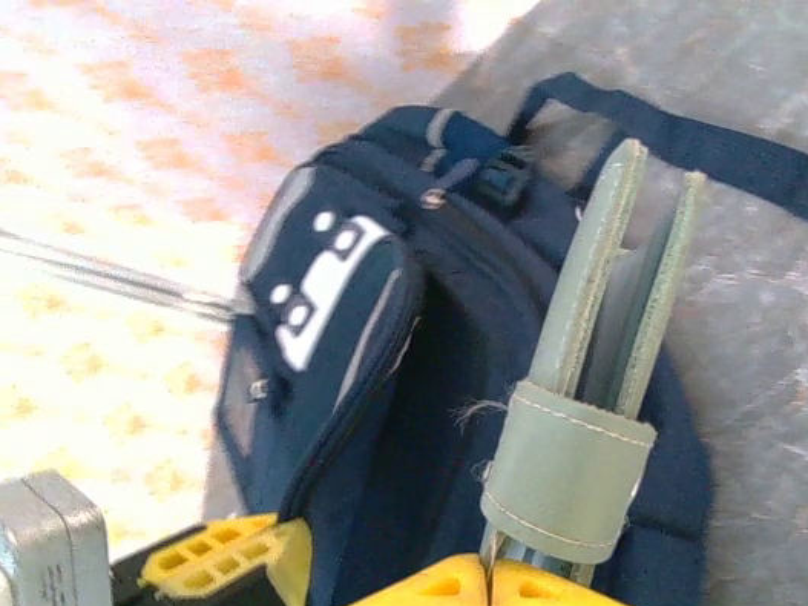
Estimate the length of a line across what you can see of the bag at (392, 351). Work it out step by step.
Actual size: about 38.0 cm
Opposite edges: (243, 498), (646, 103)
Size in pixels = sqrt((646 - 243)^2 + (498 - 103)^2) = 564 px
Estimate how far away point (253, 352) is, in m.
0.464
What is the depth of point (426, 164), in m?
0.416
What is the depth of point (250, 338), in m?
0.476
